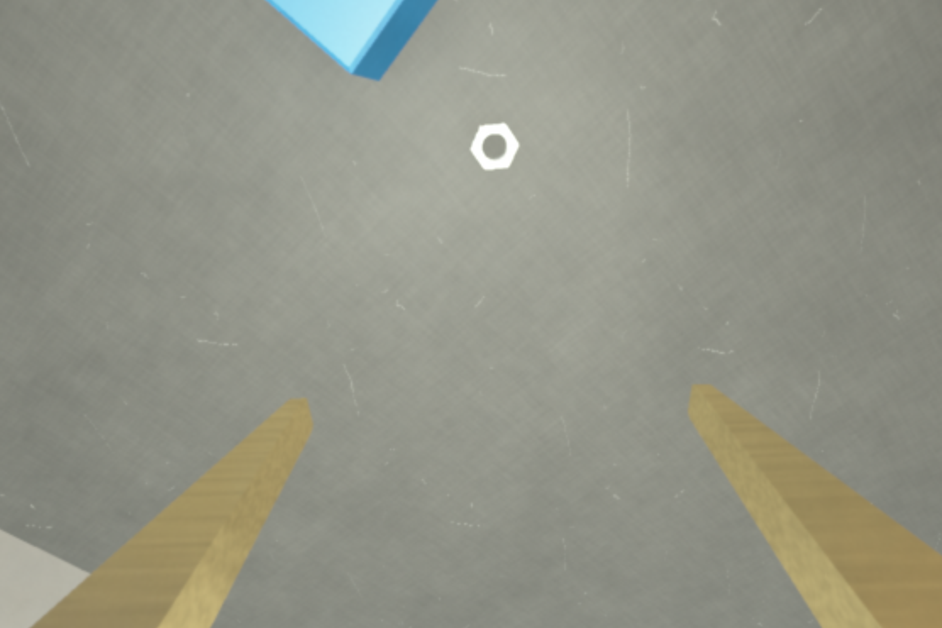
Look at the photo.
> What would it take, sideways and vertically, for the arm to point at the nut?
right by 0.5 cm / up by 4.5 cm
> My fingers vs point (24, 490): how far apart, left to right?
left by 25.6 cm
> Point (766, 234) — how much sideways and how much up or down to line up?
right by 12.5 cm / up by 0.9 cm
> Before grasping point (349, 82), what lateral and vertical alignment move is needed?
left by 5.6 cm / up by 7.2 cm
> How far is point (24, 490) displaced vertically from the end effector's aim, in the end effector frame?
down by 13.3 cm
